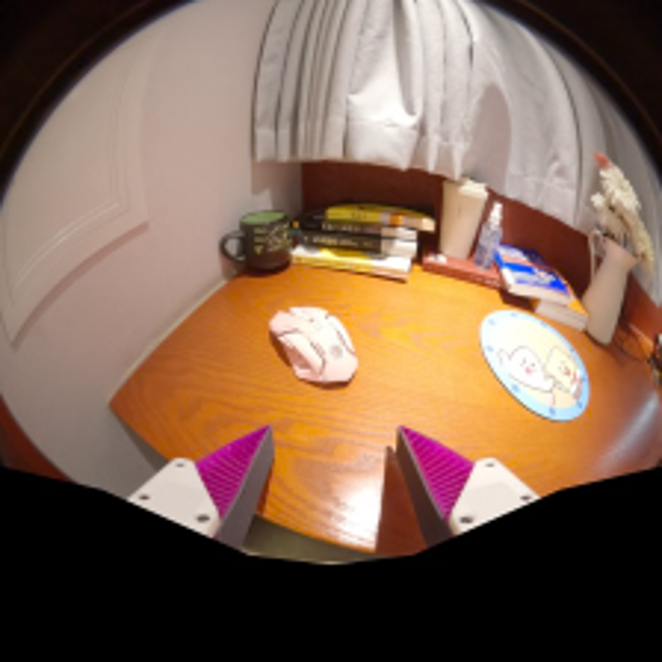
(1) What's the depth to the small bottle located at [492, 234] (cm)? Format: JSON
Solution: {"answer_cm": 38}
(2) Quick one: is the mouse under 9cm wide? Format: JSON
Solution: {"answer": true}
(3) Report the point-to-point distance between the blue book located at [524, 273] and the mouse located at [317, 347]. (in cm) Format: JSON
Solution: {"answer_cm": 41}
